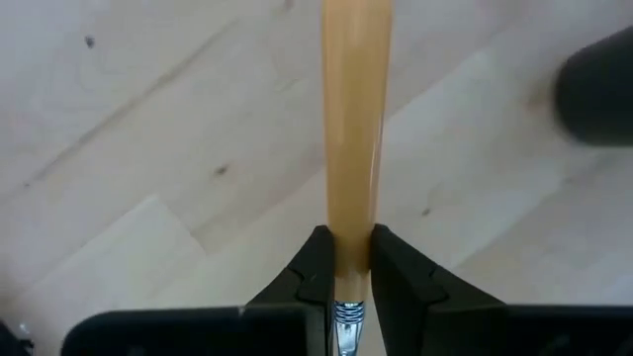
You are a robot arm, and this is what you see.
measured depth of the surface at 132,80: 173 millimetres
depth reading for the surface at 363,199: 93 millimetres
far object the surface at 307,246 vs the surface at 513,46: the surface at 513,46
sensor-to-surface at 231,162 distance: 178 millimetres
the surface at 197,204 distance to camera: 178 millimetres
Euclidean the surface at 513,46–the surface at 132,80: 215 millimetres
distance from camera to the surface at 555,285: 190 millimetres
